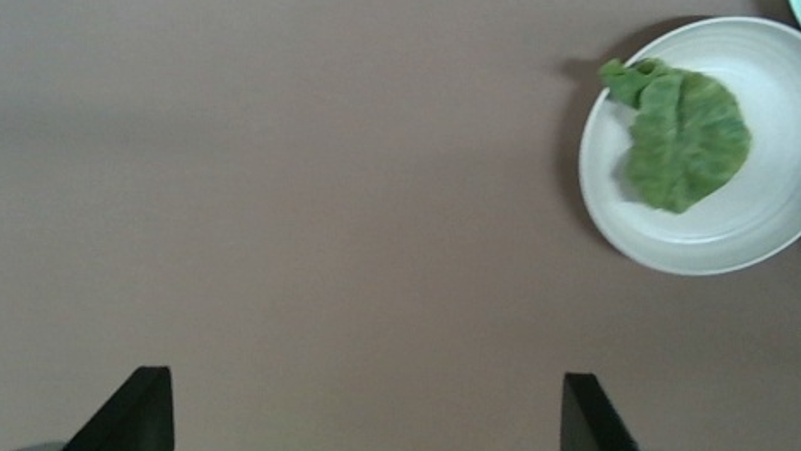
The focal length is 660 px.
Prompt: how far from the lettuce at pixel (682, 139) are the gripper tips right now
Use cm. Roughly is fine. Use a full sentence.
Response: Measured from the fingertips, the lettuce at pixel (682, 139) is 39 centimetres away.

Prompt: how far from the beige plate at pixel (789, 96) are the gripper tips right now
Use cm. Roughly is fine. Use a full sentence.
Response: Measured from the fingertips, the beige plate at pixel (789, 96) is 45 centimetres away.

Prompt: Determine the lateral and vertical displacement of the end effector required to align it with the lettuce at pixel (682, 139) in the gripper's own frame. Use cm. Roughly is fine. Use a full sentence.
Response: The sideways and vertical offset from the gripper's axis to the lettuce at pixel (682, 139) is 21 centimetres right and 4 centimetres up.

